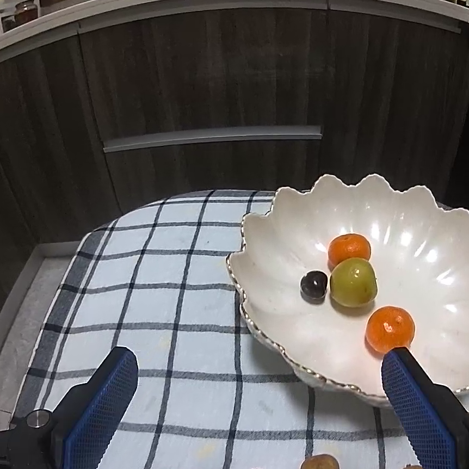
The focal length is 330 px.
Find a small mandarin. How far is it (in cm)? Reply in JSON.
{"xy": [346, 246], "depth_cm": 33.7}
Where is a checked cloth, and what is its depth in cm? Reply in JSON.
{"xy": [219, 408], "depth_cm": 25.8}
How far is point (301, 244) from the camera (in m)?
0.376
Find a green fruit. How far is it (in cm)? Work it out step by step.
Location: (352, 285)
Endpoints: (350, 258), (355, 307)
Size in pixels = sqrt((355 - 350)^2 + (307 - 258)^2) = 49 px
Real size: about 4.6 cm
Distance from the camera = focal length * real size / size in pixels = 330 * 4.6 / 49 = 31.0 cm
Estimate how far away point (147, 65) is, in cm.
66.9
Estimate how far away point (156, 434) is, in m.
0.238
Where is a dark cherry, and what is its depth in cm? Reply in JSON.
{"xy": [313, 285], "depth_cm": 32.1}
